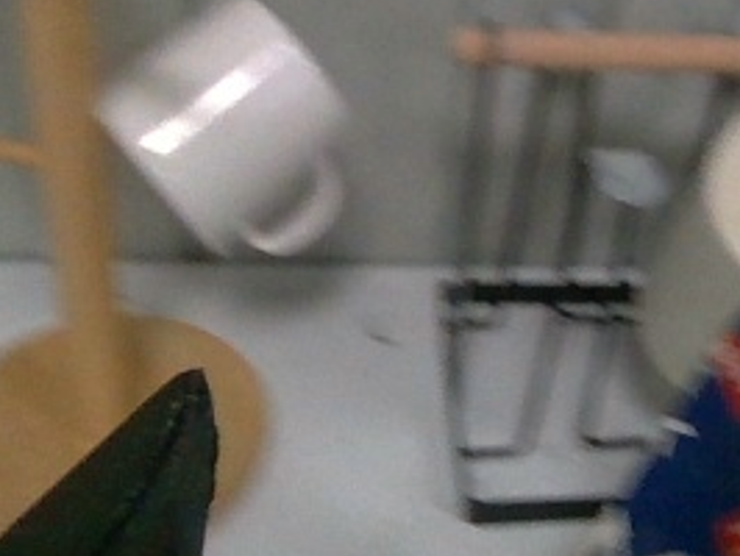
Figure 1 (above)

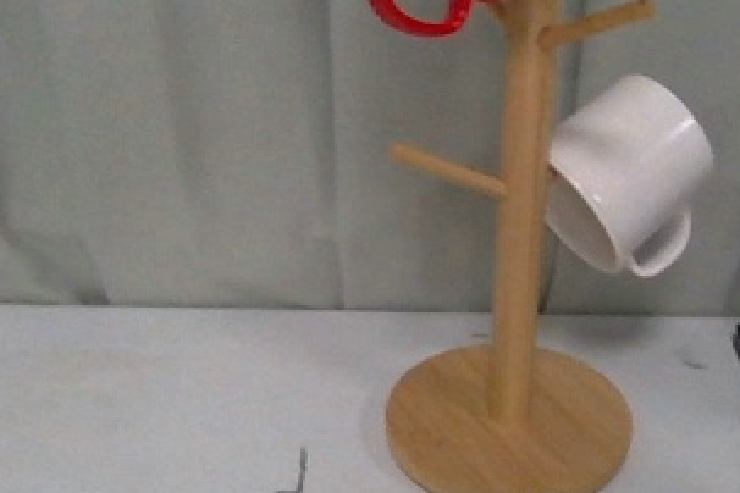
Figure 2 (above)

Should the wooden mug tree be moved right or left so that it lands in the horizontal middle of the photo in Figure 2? Left
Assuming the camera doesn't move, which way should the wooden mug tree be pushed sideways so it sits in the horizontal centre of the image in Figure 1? Right
